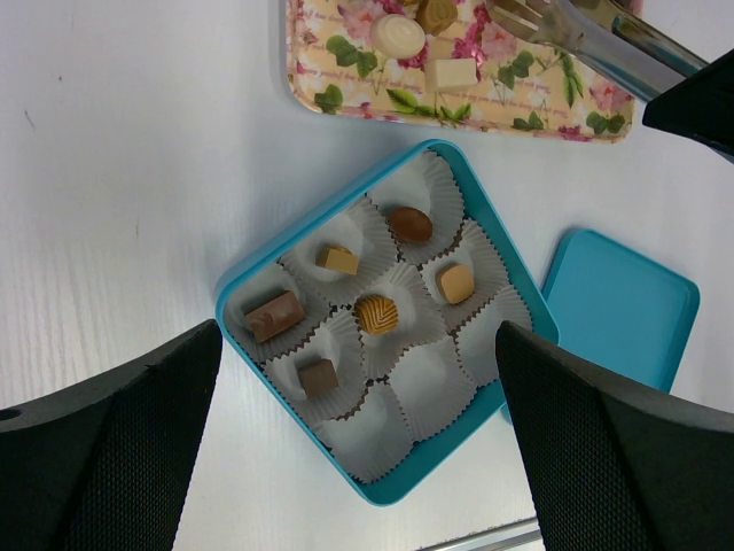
If only the right half of the picture were kept, would the part of the floral tray at (533, 91) be cropped out? Answer: No
For the floral tray at (533, 91) to come late in a sideways sweep across the picture, which side should the sweep start on, left or right? Answer: Left
